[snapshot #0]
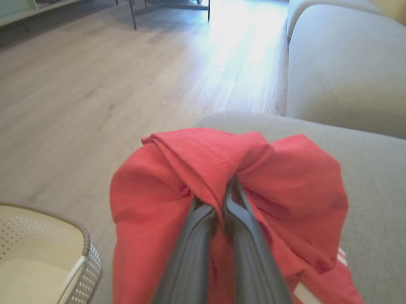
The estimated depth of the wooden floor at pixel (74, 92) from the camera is 1052 millimetres.
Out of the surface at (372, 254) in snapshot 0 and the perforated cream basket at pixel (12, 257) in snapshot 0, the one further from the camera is the perforated cream basket at pixel (12, 257) in snapshot 0.
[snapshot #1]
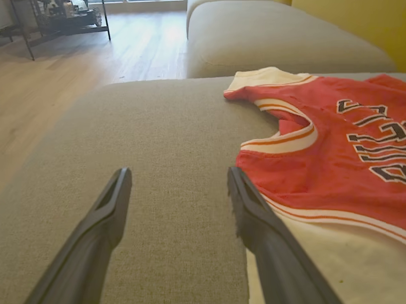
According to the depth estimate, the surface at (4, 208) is 233 millimetres from the camera.
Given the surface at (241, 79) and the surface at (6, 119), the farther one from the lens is the surface at (6, 119).
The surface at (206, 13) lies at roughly 1152 millimetres from the camera.
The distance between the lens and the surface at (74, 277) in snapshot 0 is 368 millimetres.
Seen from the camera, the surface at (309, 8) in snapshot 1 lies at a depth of 1203 millimetres.
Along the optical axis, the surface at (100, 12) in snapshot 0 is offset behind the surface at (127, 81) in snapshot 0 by 829 millimetres.
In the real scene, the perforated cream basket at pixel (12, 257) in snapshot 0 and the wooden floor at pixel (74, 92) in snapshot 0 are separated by 787 millimetres, point to point.
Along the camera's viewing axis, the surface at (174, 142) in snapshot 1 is 301 millimetres out.
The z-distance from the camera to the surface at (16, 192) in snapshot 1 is 249 millimetres.
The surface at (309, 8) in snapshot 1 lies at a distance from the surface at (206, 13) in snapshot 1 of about 509 millimetres.
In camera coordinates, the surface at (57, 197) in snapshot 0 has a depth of 668 millimetres.
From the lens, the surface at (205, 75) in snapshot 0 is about 1201 millimetres away.
